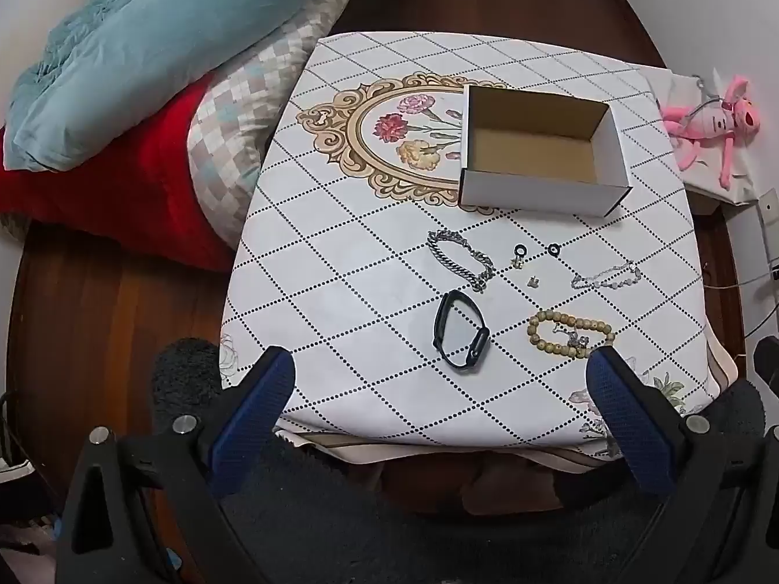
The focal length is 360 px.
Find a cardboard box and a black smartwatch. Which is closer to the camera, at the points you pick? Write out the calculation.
Cardboard box: pixel (533, 150), depth ≈ 41.9 cm
Black smartwatch: pixel (482, 336), depth ≈ 32.0 cm
Compare the depths: 32.0 < 41.9
Answer: black smartwatch
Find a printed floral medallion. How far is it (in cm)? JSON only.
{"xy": [389, 132], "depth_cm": 43.0}
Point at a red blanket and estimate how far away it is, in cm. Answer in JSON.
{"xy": [151, 169], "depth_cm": 39.2}
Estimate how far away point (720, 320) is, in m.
0.765
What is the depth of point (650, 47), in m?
1.114
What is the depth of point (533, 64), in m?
0.487
